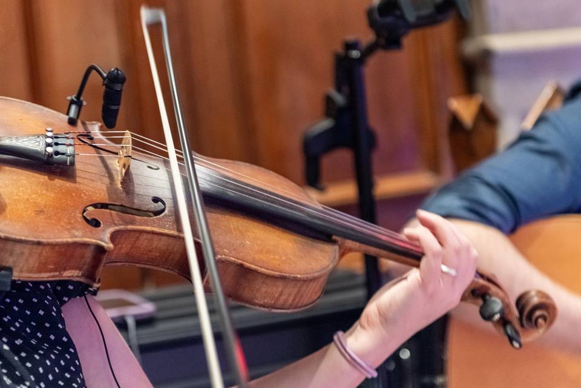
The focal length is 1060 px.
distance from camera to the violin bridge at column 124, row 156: 31.2 in
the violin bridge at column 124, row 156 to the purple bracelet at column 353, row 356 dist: 9.9 in
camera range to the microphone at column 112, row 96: 31.9 in
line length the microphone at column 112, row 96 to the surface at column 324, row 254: 8.1 in
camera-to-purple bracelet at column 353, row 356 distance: 34.4 in
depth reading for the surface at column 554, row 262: 44.2 in
